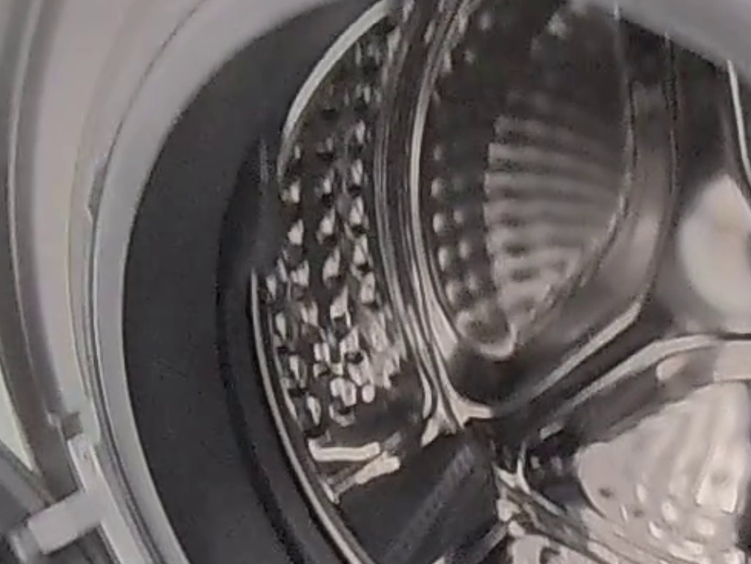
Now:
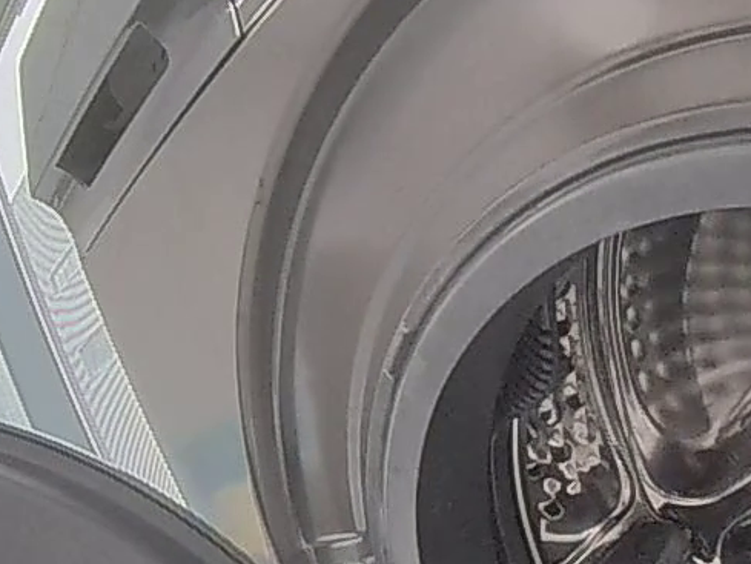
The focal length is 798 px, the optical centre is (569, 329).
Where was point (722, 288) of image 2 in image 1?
[510, 172]
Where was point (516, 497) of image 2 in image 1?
[262, 370]
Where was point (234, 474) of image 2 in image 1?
out of view
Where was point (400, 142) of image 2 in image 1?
out of view
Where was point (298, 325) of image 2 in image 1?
[27, 176]
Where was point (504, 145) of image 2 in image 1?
out of view
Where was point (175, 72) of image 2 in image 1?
out of view
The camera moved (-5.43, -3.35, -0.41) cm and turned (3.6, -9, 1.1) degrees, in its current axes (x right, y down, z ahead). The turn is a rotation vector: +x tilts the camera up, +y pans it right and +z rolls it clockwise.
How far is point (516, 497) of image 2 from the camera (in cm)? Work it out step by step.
Same point in image 1: (262, 370)
Lens distortion: too large to triangulate
Estimated depth ~ 35.2 cm
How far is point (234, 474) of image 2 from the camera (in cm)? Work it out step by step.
Same point in image 1: out of view, so can't triangulate
Estimated depth ~ 33.1 cm
